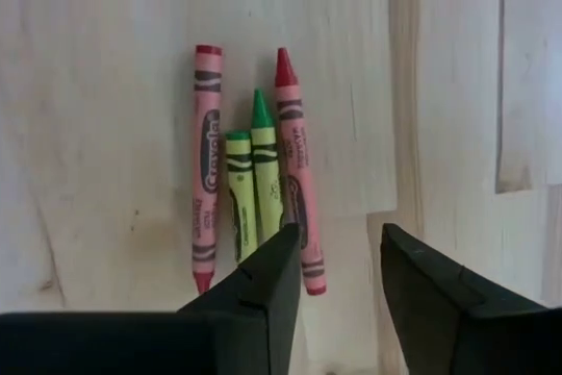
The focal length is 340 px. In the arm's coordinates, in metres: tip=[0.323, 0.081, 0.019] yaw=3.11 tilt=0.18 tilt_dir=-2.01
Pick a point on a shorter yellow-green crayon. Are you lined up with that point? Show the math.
Shorter yellow-green crayon: pixel (237, 139)
Spot straight below the gripper: (336, 219)
Gap right in the picture ≈ -0.036 m
Gap up in the picture ≈ 0.032 m
Picture right, in the arm's axes = (cos(yaw), sin(yaw)) = (cos(3.11), sin(3.11)) = (-1.000, 0.032)
Picture up, in the arm's axes = (-sin(yaw), cos(yaw)) = (-0.032, -1.000)
Move = gap right × picture right + gap up × picture up = -0.036 × (-1.000, 0.032) + 0.032 × (-0.032, -1.000) = (0.035, -0.033) m
Goal = tip + move = (0.323, 0.081) + (0.035, -0.033) = (0.358, 0.048) m
Distance to move = √(0.035² + (-0.033)²) = 0.048 m
Lined up (within 0.02 m)? 0.048 ≥ 0.02, so no
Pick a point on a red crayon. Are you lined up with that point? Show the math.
Red crayon: pixel (288, 90)
Spot straight below the gripper: (336, 219)
Gap right in the picture ≈ -0.019 m
Gap up in the picture ≈ 0.048 m
Picture right, in the arm's axes = (cos(yaw), sin(yaw)) = (cos(3.11), sin(3.11)) = (-1.000, 0.032)
Picture up, in the arm's axes = (-sin(yaw), cos(yaw)) = (-0.032, -1.000)
Move = gap right × picture right + gap up × picture up = -0.019 × (-1.000, 0.032) + 0.048 × (-0.032, -1.000) = (0.017, -0.049) m
Goal = tip + move = (0.323, 0.081) + (0.017, -0.049) = (0.340, 0.032) m
Distance to move = √(0.017² + (-0.049)²) = 0.052 m
Lined up (within 0.02 m)? 0.052 ≥ 0.02, so no
